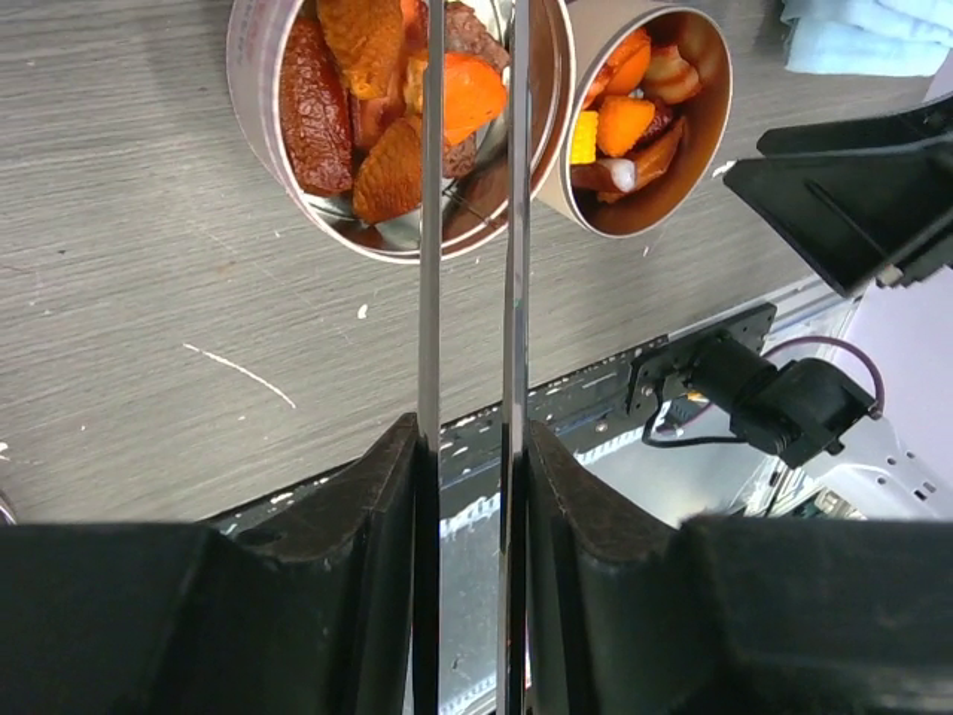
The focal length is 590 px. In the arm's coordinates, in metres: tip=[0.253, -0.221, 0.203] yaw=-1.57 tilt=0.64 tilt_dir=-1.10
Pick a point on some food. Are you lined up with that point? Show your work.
Food: pixel (362, 29)
Going straight down, the gripper lands at: (255, 205)
Offset right in the picture ≈ 0.043 m
Offset up in the picture ≈ 0.076 m
Picture right, in the arm's axes = (cos(yaw), sin(yaw)) = (cos(-1.57), sin(-1.57)) = (0.001, -1.000)
Picture up, in the arm's axes = (-sin(yaw), cos(yaw)) = (1.000, 0.001)
Move = offset right · picture right + offset up · picture up = 0.043 · (0.001, -1.000) + 0.076 · (1.000, 0.001) = (0.076, -0.043) m
New position = tip + move = (0.253, -0.221) + (0.076, -0.043) = (0.329, -0.264) m
Distance to move = √(0.076² + (-0.043)²) = 0.087 m
Lined up (within 0.02 m)? 0.087 ≥ 0.02, so no
